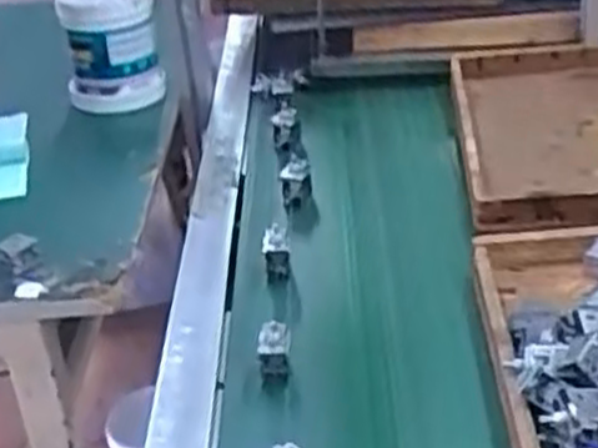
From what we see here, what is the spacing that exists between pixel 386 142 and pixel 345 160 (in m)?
0.052

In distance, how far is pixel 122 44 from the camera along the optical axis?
3.799 ft

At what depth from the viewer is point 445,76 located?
1.152 metres

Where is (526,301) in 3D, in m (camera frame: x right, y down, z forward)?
(0.186, 0.063, 0.801)

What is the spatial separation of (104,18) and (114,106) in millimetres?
103

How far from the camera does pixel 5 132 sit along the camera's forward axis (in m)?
1.159

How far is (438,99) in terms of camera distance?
115.0 centimetres

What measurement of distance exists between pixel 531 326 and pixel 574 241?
0.128 meters

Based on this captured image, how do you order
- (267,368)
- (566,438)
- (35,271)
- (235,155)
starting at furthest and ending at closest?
1. (235,155)
2. (35,271)
3. (267,368)
4. (566,438)

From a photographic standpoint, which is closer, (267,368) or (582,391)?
(582,391)

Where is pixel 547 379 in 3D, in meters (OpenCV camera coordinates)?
(0.169, 0.106, 0.663)

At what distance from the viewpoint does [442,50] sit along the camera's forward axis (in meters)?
1.132

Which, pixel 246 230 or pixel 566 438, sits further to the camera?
pixel 246 230

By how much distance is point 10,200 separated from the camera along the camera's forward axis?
1.026 metres

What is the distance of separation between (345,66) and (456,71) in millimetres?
140

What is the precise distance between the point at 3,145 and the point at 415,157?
46.6 centimetres

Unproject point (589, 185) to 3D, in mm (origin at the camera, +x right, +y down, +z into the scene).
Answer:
(279, -37, 943)

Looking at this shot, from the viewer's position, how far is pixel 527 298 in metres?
0.802

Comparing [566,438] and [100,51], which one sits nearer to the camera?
[566,438]

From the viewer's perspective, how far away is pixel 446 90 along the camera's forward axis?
3.773 feet

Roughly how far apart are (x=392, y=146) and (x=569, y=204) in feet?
0.996

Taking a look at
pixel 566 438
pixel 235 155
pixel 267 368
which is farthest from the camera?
pixel 235 155

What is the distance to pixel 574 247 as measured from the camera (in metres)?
0.827
